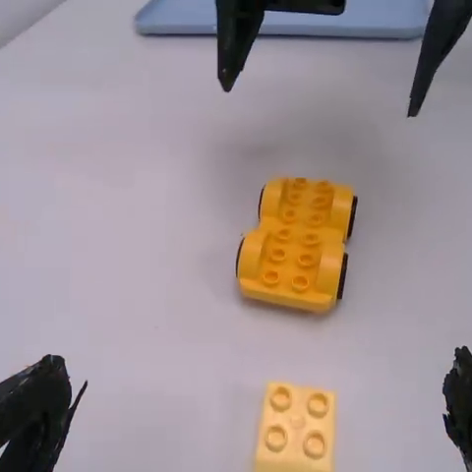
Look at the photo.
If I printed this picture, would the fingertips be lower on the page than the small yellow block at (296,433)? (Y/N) N
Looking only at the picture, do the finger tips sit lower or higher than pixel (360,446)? higher
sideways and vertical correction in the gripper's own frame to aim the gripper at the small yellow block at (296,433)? right by 1.7 cm, then down by 6.7 cm
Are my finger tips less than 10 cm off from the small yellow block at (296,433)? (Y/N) Y
